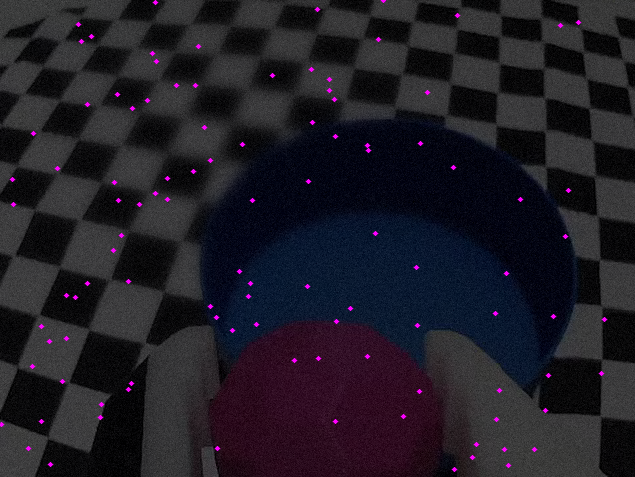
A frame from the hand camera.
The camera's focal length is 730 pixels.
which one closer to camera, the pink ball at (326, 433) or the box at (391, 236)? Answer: pink ball
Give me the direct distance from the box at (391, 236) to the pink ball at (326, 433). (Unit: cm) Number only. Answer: 15.4
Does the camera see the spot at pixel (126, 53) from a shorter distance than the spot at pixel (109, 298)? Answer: No.
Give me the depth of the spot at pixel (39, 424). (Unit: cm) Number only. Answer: 20.2
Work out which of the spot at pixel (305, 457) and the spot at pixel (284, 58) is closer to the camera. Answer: spot at pixel (305, 457)
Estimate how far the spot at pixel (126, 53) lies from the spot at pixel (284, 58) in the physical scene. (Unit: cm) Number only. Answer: 7.3
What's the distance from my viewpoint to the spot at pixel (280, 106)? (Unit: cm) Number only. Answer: 28.7
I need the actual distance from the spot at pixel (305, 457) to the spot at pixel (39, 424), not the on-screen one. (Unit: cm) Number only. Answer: 13.9
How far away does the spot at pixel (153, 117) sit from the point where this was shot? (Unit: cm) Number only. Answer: 28.4
